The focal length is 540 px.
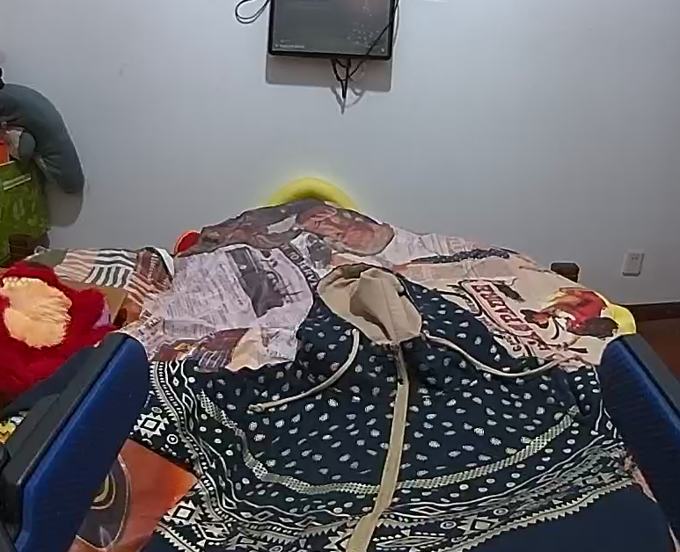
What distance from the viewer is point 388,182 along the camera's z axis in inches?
71.46

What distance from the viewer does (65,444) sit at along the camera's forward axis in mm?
84

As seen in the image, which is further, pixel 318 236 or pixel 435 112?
pixel 435 112

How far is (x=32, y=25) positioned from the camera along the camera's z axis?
5.235ft

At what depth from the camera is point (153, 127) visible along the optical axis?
1744 millimetres

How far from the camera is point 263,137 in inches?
69.28

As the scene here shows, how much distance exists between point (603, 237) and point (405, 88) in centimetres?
94.9

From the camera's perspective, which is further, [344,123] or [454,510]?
[344,123]

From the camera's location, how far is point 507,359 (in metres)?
0.66

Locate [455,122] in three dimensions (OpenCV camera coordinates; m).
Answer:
(0.387, -0.511, 1.733)

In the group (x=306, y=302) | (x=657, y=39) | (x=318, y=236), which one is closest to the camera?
(x=306, y=302)

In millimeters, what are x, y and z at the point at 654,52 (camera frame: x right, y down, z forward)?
(1164, -787, 1619)

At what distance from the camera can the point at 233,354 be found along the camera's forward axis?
0.73 m

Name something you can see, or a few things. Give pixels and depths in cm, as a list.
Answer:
- bed (511, 295): 87.1 cm

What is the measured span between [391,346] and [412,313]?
0.250ft

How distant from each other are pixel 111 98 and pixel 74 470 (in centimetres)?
189.8

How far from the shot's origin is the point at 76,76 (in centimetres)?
167.0

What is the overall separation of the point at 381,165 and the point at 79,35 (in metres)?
1.18
